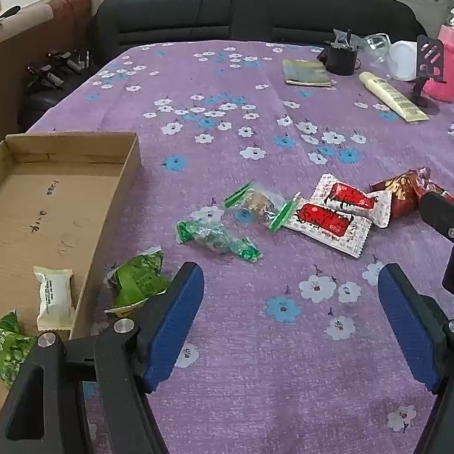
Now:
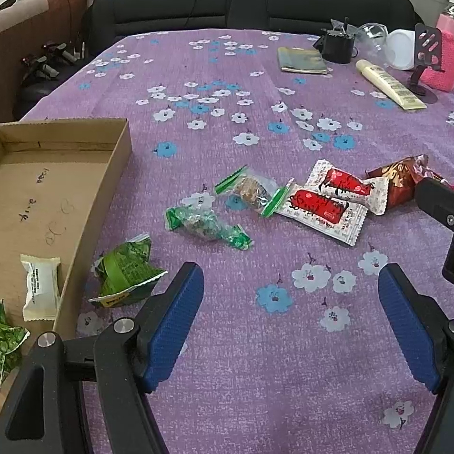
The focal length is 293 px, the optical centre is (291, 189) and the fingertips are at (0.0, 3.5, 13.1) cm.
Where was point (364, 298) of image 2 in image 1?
[368, 308]
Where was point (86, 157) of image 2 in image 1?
[96, 170]
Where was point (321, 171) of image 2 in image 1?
[327, 185]
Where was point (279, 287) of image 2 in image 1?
[287, 298]
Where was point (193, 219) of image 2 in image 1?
[204, 233]
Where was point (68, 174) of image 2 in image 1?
[79, 186]
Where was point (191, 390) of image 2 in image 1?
[203, 397]
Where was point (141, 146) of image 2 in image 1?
[150, 159]
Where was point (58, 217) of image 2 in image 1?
[70, 229]
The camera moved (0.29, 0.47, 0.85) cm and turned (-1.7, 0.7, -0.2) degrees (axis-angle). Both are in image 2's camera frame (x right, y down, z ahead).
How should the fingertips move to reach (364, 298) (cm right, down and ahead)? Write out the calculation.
Match in image 1: (368, 308)
Lens distortion: too large to triangulate
Depth by eye ≈ 18.8 cm
Right of the camera ≈ 5.0 cm
Down from the camera ≈ 7.6 cm
Offset = (right, down, depth) − fingertips = (5.0, 7.6, 18.8) − (0.0, 3.5, 13.1) = (5.0, 4.1, 5.7) cm
Between the fingers? no
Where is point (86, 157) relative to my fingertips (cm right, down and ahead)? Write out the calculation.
Match in image 1: (96, 170)
Lens distortion: too large to triangulate
Depth by eye ≈ 24.7 cm
Right of the camera ≈ -21.0 cm
Down from the camera ≈ -3.2 cm
Offset = (right, down, depth) − fingertips = (-21.0, -3.2, 24.7) − (0.0, 3.5, 13.1) = (-21.0, -6.7, 11.6) cm
Between the fingers? no
